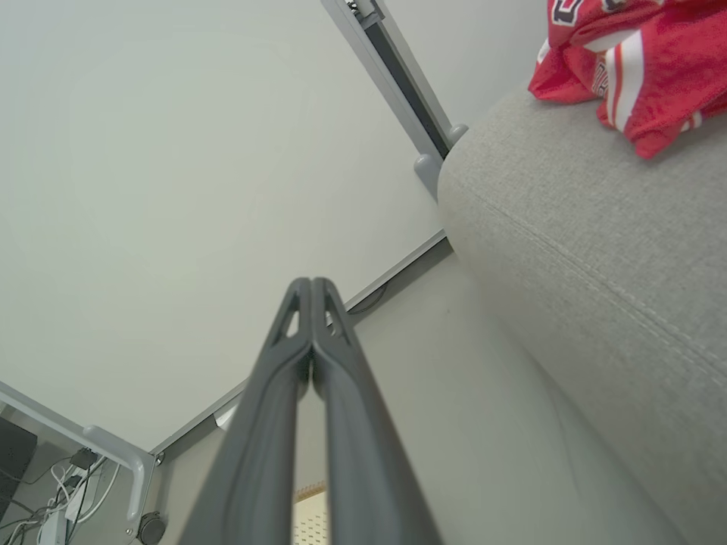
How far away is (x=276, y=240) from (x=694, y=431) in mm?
619

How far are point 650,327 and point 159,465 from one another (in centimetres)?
110.8

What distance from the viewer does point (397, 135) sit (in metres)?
0.67

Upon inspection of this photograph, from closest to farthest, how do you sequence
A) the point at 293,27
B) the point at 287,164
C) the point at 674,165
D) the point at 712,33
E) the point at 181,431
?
the point at 712,33 → the point at 674,165 → the point at 293,27 → the point at 287,164 → the point at 181,431

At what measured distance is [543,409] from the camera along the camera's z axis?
0.53m

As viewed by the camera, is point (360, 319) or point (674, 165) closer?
point (674, 165)

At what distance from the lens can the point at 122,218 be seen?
596 millimetres

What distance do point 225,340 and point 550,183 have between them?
2.228 ft

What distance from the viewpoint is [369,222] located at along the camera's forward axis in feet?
2.41

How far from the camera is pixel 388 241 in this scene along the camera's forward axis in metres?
0.77

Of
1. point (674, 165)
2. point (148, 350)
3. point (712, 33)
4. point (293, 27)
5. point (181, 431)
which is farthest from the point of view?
point (181, 431)

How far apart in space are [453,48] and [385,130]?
0.17 m

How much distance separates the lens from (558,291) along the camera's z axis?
0.27 meters

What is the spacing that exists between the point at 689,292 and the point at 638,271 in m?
0.03

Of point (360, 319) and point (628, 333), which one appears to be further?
point (360, 319)

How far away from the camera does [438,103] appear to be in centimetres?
66.9

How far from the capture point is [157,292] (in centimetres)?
67.6

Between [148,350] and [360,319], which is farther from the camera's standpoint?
[360,319]

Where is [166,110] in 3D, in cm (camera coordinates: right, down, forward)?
(-30.8, -25.6, 54.2)

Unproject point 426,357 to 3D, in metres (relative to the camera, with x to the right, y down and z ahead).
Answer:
(0.114, 0.156, 0.701)

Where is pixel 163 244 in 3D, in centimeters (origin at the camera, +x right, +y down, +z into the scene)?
(-36.6, -5.1, 63.8)

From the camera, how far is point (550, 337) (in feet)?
0.98

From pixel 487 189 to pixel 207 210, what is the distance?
1.581 feet
